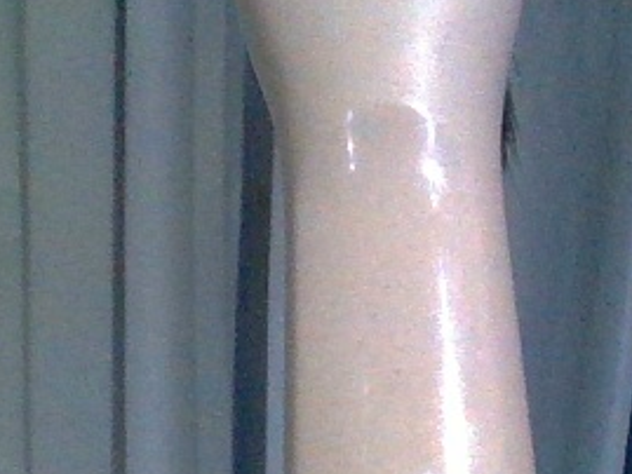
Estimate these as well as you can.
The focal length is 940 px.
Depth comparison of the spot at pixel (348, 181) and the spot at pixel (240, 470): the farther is the spot at pixel (240, 470).
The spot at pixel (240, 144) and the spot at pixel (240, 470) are 0.248 metres apart.
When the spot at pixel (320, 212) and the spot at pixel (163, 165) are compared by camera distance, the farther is the spot at pixel (163, 165).
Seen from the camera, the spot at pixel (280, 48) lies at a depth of 0.103 metres.
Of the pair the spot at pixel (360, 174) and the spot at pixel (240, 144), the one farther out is the spot at pixel (240, 144).
